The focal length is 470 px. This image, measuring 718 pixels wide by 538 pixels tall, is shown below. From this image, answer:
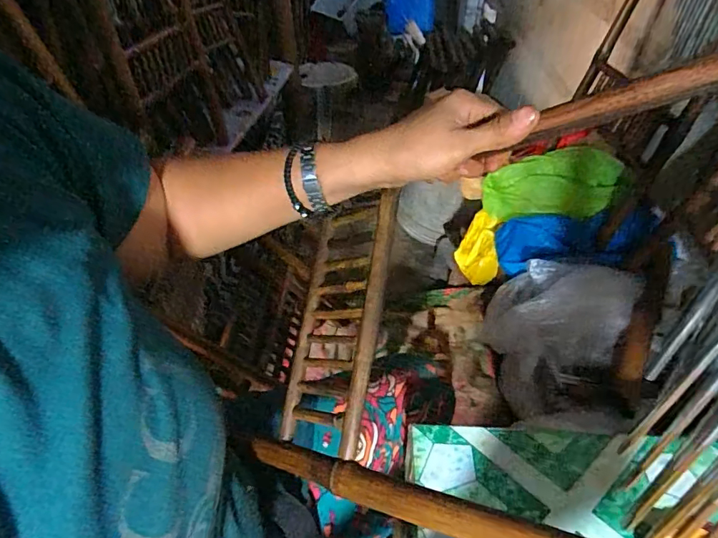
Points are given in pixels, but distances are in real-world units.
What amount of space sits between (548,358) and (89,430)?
58.1 centimetres

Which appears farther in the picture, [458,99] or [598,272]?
[598,272]

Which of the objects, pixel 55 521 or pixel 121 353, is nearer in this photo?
pixel 55 521

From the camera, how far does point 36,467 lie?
0.183 m

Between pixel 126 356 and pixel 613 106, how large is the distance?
0.313m

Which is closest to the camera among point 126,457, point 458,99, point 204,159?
point 126,457

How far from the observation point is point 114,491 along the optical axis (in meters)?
0.209

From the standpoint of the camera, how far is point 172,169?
0.391 meters

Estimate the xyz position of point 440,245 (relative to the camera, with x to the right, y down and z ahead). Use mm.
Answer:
(244, -69, 1393)

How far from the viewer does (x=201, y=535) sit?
245 mm

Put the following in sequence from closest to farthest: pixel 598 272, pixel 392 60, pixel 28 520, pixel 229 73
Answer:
pixel 28 520 < pixel 598 272 < pixel 229 73 < pixel 392 60

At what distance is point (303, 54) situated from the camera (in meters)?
2.569

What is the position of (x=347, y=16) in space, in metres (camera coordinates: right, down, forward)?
(-0.061, -1.300, 2.407)

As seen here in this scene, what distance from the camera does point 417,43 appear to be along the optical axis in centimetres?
233.9

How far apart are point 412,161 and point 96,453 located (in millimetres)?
255

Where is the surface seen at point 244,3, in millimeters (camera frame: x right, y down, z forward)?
(-301, -701, 1232)

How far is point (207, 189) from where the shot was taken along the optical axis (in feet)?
1.304

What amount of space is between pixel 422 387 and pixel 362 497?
24.8 cm

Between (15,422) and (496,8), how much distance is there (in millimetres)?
2252

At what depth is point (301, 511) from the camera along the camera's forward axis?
0.431m

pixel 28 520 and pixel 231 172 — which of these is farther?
pixel 231 172

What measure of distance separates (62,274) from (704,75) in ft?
1.114

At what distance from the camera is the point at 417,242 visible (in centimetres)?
143.7
